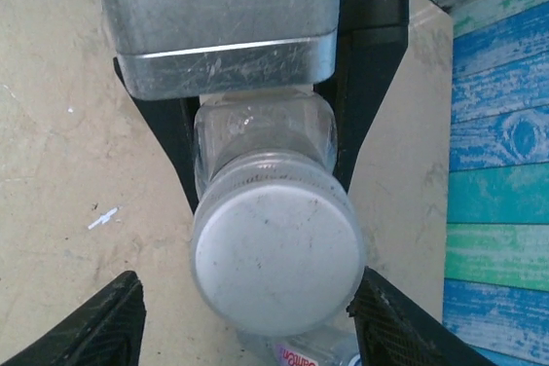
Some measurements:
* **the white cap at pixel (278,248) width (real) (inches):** 1.4
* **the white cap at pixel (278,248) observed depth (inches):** 3.2
